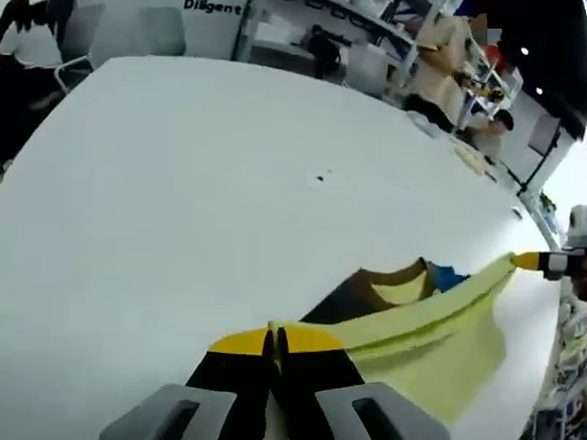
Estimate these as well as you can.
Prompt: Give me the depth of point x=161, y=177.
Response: About 9.7 inches

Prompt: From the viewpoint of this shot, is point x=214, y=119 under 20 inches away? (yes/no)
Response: Yes

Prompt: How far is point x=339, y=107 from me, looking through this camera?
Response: About 24.6 inches

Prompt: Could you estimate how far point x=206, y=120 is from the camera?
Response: About 13.9 inches

